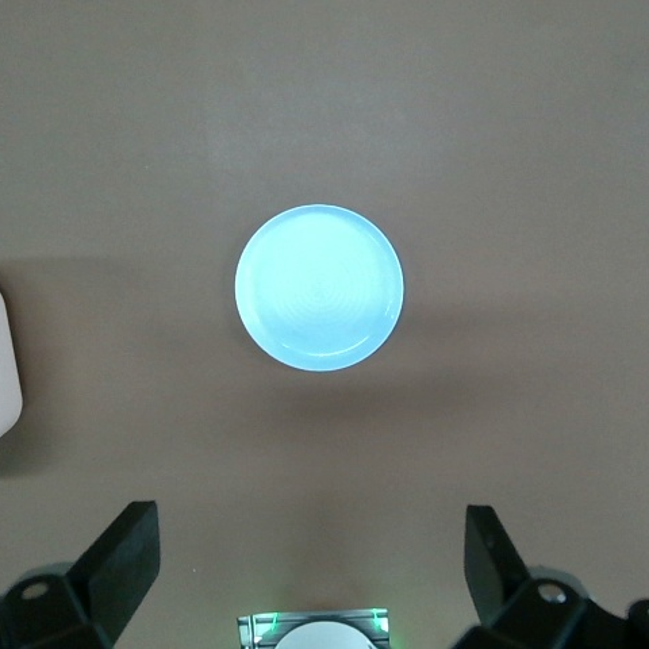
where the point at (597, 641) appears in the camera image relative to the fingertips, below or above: Below.
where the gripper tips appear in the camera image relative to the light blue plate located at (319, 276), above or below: Below.
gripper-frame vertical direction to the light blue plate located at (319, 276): Up.
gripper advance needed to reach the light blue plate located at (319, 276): 43.0 cm.
